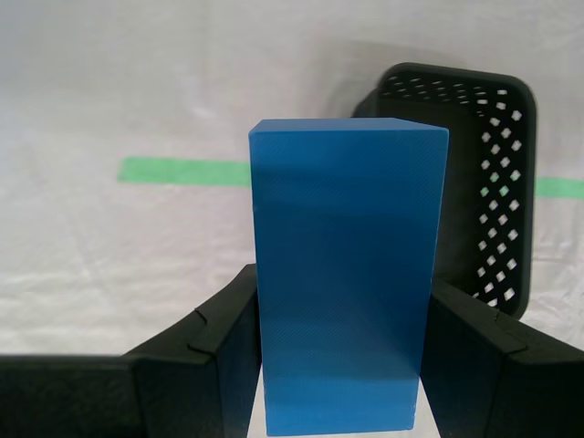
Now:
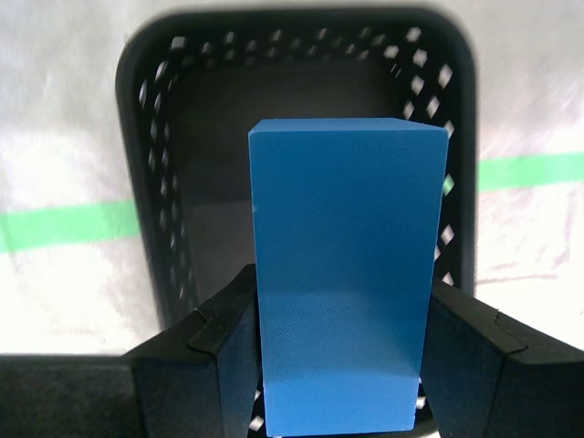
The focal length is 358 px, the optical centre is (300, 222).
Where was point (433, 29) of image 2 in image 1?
[515, 91]
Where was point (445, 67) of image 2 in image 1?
[516, 112]
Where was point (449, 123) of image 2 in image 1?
[517, 141]
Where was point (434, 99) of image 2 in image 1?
[506, 129]
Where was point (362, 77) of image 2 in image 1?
[458, 116]
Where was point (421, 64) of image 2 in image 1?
[500, 110]
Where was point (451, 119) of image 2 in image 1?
[519, 139]
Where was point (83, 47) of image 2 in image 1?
[314, 75]
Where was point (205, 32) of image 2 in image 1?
[408, 75]
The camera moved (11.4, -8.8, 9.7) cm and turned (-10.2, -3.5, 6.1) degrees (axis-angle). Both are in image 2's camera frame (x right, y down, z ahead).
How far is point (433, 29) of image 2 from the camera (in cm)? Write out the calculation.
Match in image 1: (515, 91)
Lens distortion: small
With the camera's turn undone = (515, 91) rotated by (10.2, 3.5, -6.1) degrees = (548, -22)
Parallax in x = 548 - 433 = 115 px
Pixels from centre = 548 - 300 = 248 px
Depth = (focal length * move right - pixels from centre * move ahead) / parallax = (358 * 11.4 - 248 * 9.7) / 115 = (4081.2 - 2405.6) / 115 = 1675.6 / 115 = 14.6 cm
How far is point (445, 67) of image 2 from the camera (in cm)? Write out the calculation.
Match in image 1: (516, 112)
Lens distortion: small
With the camera's turn undone = (516, 112) rotated by (10.2, 3.5, -6.1) degrees = (549, 4)
Parallax in x = 549 - 445 = 104 px
Pixels from centre = 549 - 300 = 249 px
Depth = (focal length * move right - pixels from centre * move ahead) / parallax = (358 * 11.4 - 249 * 9.7) / 104 = (4081.2 - 2415.3) / 104 = 1665.9 / 104 = 16.0 cm
